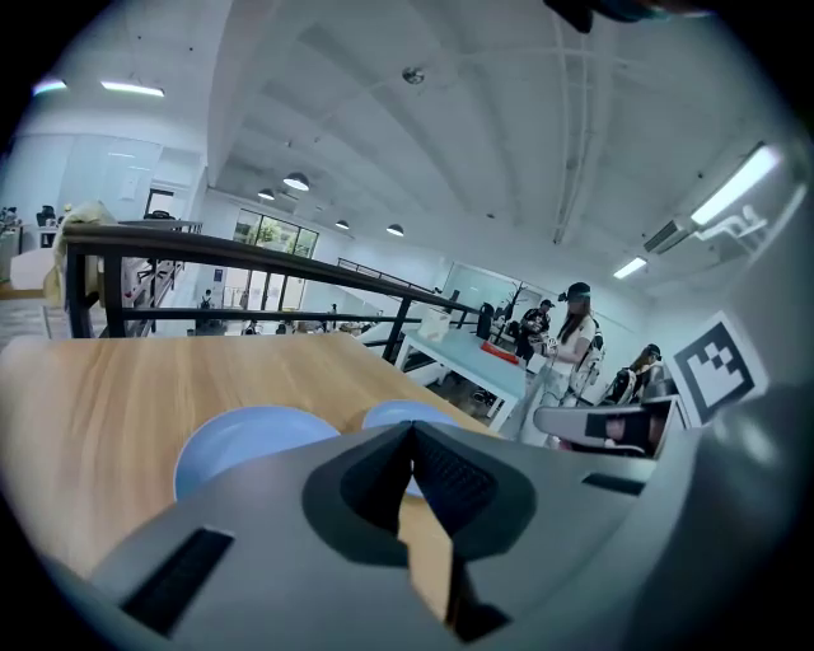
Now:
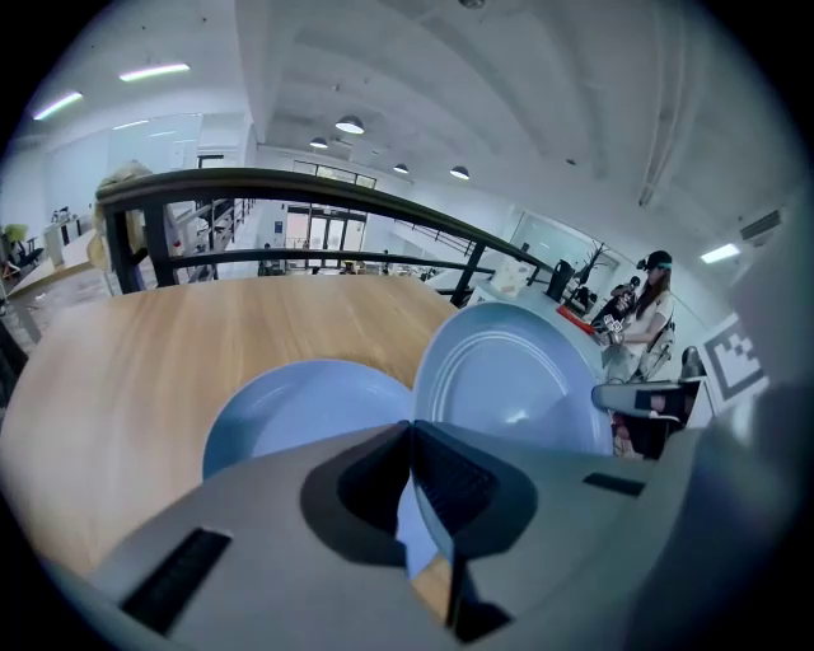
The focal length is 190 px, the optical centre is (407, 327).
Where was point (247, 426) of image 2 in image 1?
[207, 457]
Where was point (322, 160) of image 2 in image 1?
[268, 211]
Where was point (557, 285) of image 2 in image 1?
[483, 324]
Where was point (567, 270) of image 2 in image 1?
[491, 310]
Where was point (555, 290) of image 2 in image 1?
[482, 329]
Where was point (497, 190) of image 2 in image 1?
[429, 244]
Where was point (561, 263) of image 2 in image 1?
[485, 305]
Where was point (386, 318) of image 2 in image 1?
[317, 372]
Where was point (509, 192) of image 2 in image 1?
[439, 246]
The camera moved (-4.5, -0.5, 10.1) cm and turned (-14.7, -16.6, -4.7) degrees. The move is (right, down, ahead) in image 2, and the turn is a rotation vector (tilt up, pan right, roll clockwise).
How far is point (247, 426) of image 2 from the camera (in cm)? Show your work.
In image 1: (207, 457)
Lens distortion: too large to triangulate
Estimated depth ≈ 15.2 cm
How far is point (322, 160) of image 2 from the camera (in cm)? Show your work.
In image 1: (268, 211)
Lens distortion: too large to triangulate
Estimated depth ≈ 430.5 cm
